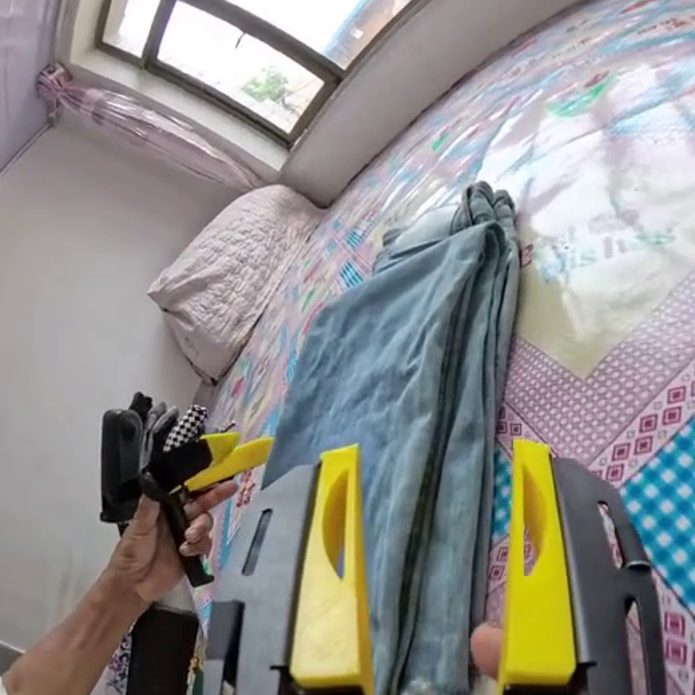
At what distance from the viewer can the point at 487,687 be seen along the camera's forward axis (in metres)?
0.11

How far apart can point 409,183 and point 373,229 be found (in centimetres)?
12.7

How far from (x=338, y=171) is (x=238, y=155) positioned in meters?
0.54

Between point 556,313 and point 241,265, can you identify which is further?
point 241,265

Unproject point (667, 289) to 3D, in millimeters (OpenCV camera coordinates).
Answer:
(158, -42, 153)

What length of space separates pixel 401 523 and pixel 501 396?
9.4 centimetres

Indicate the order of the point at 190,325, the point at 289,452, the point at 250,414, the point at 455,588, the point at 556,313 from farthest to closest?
the point at 190,325 > the point at 250,414 > the point at 289,452 > the point at 556,313 > the point at 455,588

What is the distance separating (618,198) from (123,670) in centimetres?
237.7

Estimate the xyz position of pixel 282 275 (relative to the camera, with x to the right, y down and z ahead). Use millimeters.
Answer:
(-309, -341, 1847)

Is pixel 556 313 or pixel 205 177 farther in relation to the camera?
pixel 205 177

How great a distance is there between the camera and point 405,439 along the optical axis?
0.21 metres

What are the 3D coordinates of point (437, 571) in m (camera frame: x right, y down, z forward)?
(0.041, 0.107, 0.158)

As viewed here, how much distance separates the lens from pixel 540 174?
0.34 metres

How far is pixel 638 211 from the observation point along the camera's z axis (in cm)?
20.2

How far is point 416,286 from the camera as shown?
1.041 ft

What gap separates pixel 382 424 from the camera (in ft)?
0.82

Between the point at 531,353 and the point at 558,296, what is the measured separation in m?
0.04

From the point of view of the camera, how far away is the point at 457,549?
15.7cm

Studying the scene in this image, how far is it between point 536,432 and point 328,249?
1065mm

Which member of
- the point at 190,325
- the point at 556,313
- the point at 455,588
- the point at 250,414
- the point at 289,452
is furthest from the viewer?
the point at 190,325

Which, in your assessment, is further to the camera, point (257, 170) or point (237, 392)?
point (257, 170)

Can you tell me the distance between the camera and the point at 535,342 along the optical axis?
214 mm

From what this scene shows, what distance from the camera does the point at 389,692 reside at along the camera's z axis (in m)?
0.13
